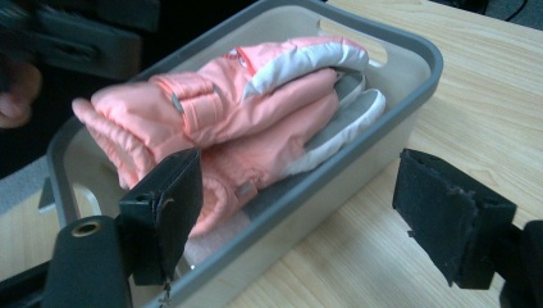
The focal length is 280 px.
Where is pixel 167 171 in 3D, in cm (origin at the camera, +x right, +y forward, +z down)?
(-3.0, 8.0, 0.5)

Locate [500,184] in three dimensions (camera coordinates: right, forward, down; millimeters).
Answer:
(176, 212, 23)

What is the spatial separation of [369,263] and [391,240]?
0.024 m

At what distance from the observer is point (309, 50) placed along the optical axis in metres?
0.186

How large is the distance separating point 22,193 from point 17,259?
1097 mm

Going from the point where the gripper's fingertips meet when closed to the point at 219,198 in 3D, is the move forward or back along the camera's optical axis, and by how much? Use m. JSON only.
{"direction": "forward", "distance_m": 0.047}

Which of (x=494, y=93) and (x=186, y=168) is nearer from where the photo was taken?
(x=186, y=168)

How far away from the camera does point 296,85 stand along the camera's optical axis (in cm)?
18.3

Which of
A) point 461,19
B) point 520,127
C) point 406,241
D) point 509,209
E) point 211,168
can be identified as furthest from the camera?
point 461,19

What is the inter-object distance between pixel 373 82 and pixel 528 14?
4.647 feet

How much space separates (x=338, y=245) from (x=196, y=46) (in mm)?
221

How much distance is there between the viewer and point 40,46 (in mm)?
128

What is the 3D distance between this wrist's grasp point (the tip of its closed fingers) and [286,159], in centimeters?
7.6

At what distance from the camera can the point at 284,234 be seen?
18.5 centimetres

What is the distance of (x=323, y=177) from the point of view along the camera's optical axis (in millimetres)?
155

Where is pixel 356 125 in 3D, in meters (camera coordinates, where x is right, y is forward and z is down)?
(0.060, 0.197, -0.020)

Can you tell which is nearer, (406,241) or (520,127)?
(406,241)

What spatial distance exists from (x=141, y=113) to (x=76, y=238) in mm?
102

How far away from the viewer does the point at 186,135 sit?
0.155 metres

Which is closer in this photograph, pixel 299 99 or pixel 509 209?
pixel 509 209

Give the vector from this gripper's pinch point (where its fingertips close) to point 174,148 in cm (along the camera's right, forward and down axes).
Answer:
(-6.0, 3.7, -0.9)

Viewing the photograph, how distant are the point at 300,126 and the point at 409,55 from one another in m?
0.101

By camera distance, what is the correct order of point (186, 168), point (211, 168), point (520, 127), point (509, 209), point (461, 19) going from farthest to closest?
1. point (461, 19)
2. point (520, 127)
3. point (211, 168)
4. point (186, 168)
5. point (509, 209)

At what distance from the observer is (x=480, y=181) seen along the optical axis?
8.55 inches

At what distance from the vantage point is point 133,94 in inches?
5.96

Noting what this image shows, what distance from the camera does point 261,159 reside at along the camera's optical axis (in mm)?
185

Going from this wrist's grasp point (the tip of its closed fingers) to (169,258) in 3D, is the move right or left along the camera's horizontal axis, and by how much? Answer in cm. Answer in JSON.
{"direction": "left", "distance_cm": 3.5}
